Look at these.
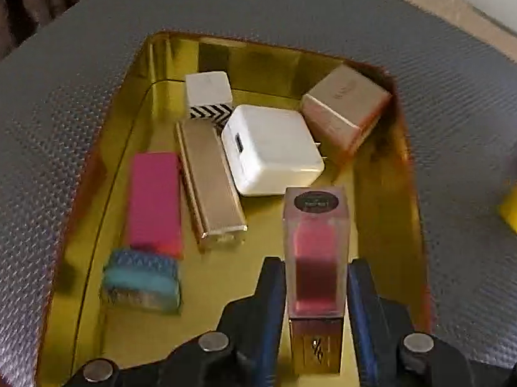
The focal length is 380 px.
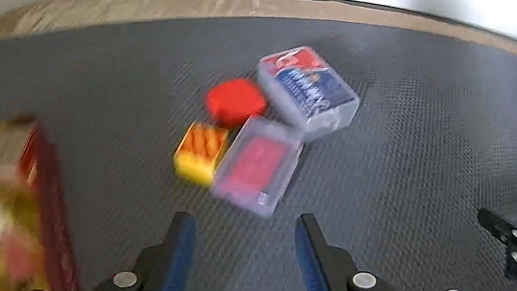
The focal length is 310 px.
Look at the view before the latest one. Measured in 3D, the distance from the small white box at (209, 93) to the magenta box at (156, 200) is 8.4 cm.
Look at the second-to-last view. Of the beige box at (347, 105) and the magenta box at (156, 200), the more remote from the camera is the beige box.
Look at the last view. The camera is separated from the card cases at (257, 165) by 24.5 cm.
